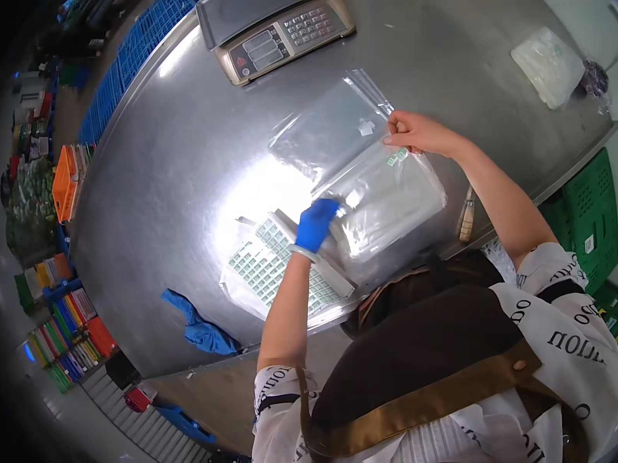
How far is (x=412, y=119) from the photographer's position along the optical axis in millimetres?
317

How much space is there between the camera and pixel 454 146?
288mm

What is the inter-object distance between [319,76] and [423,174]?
30.6 cm

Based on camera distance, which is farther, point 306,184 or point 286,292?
point 306,184

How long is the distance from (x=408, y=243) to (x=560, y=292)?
347 mm

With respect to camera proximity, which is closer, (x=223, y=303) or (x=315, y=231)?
(x=315, y=231)

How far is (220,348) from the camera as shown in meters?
0.643

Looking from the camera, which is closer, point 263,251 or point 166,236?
point 263,251

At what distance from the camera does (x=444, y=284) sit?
0.327m

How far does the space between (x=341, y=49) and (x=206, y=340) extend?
2.867ft

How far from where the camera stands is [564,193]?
1.054 ft

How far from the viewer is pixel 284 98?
0.469 m

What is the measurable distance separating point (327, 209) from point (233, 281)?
0.328 m

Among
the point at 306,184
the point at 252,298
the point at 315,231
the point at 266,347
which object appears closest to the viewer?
the point at 266,347

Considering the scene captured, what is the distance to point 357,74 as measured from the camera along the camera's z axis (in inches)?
16.52

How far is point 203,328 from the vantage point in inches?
25.44

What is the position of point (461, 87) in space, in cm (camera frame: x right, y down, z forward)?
(31.5, -31.4, 36.3)

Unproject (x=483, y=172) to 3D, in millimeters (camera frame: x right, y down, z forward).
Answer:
(250, -87, 270)

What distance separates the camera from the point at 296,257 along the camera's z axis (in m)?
0.421

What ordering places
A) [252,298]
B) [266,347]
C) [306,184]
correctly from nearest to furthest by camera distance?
[266,347] < [306,184] < [252,298]

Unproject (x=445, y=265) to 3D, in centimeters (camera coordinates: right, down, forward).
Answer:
(24.6, 6.4, 37.7)

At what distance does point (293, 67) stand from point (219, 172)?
0.302 m

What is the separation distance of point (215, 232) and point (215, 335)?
321 mm
